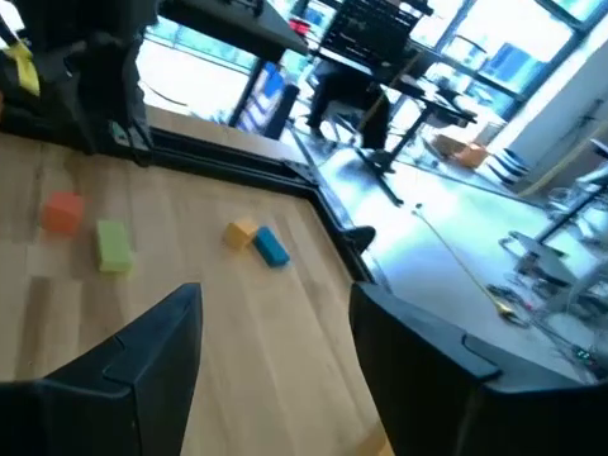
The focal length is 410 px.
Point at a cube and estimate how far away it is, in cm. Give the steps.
Pixel: (63, 208)
Endpoints: (59, 233), (66, 193)
Apparent span = √((66 - 59)² + (233 - 193)²) = 41 px
True span ≈ 4.1 cm
Distance from the camera = focal length · true span / apparent span = 410 · 4.1 / 41 = 41.0 cm
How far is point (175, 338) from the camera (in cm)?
7.9
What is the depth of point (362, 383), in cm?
44.8
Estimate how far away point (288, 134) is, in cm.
318.4
